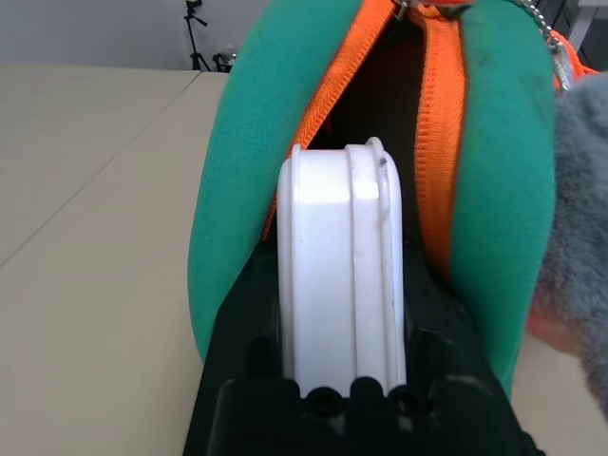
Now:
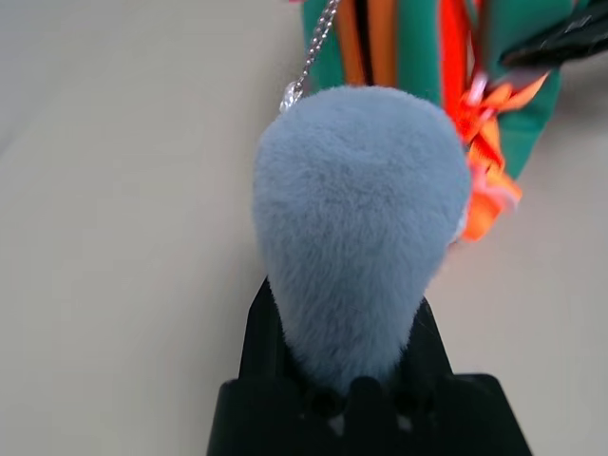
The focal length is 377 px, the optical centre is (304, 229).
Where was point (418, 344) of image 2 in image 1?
on the gripper
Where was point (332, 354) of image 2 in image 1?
moved
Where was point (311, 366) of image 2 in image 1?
moved
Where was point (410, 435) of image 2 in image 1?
on the gripper
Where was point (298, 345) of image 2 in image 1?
moved
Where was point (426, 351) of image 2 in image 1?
on the gripper
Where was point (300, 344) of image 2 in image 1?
moved
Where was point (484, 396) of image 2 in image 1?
on the gripper
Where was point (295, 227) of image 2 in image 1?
moved
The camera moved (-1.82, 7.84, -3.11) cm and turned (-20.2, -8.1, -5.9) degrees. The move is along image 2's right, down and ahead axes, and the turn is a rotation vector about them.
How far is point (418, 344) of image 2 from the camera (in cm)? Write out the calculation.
Match in image 1: it moves with the camera, so can't triangulate
Depth ≈ 8.0 cm
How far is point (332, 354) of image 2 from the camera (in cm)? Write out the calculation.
Match in image 1: it moved, so can't triangulate
Depth ≈ 8.0 cm
